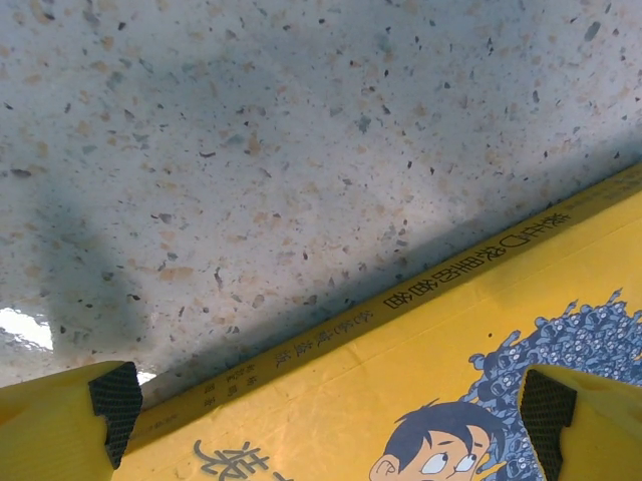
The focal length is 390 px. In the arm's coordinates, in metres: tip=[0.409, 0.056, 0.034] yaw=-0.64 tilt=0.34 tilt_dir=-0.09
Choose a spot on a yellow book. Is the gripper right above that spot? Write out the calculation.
Yellow book: pixel (397, 391)
Spot straight below the gripper: (316, 362)
Gap right in the image: about 0.024 m
Gap up in the image: about -0.013 m
Image right, in the arm's axes = (cos(yaw), sin(yaw)) = (cos(-0.64), sin(-0.64)) = (0.802, -0.597)
Image up, in the arm's axes = (-sin(yaw), cos(yaw)) = (0.597, 0.802)
Move = gap right * image right + gap up * image up = 0.024 * (0.802, -0.597) + (-0.013) * (0.597, 0.802) = (0.011, -0.025) m
New position = tip + move = (0.409, 0.056) + (0.011, -0.025) = (0.420, 0.031) m
Length of the move = sqrt(0.011^2 + (-0.025)^2) = 0.027 m
Lined up (within 0.02 m)? 0.027 >= 0.02, so no
